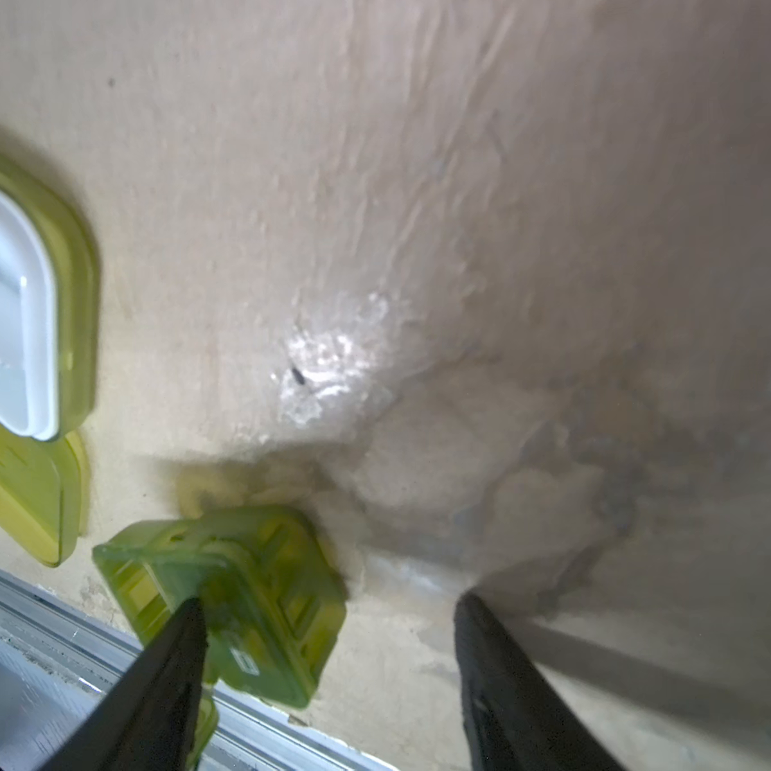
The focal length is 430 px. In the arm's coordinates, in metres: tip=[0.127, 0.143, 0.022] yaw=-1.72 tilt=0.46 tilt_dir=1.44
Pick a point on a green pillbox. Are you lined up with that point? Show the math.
Green pillbox: at (250, 595)
Going straight down, the gripper lands at: (362, 574)
Gap right in the image ~ -0.017 m
Gap up in the image ~ 0.008 m, ignoring height (the point only appears below the landing spot because of the viewpoint)
Image right, in the arm's axes = (cos(yaw), sin(yaw)) = (cos(-1.72), sin(-1.72)) = (-0.149, -0.989)
Image up, in the arm's axes = (-sin(yaw), cos(yaw)) = (0.989, -0.149)
Move = gap right * image right + gap up * image up = -0.017 * (-0.149, -0.989) + 0.008 * (0.989, -0.149) = (0.010, 0.016) m
New position = tip + move = (0.127, 0.143) + (0.010, 0.016) = (0.137, 0.159) m
Length of the move = sqrt(0.010**2 + 0.016**2) = 0.019 m
Lined up (within 0.02 m)? 0.019 < 0.02, so yes
